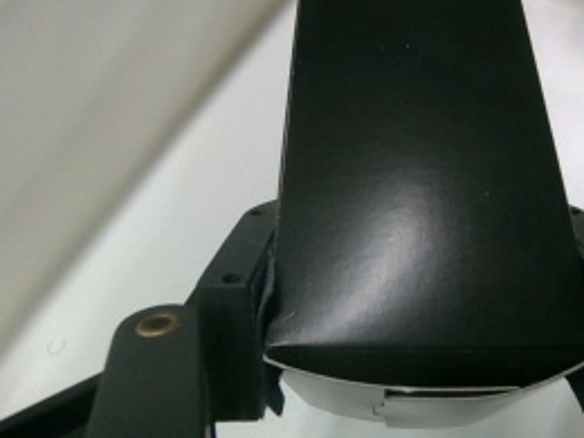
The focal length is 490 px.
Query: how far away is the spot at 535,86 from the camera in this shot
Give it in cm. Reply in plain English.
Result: Maybe 9.3 cm.
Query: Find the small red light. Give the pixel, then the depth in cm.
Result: The camera can't see the small red light from here.
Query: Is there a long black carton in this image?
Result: yes
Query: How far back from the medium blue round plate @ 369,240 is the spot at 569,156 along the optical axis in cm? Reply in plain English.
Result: I can't tell, because I don't see any medium blue round plate.
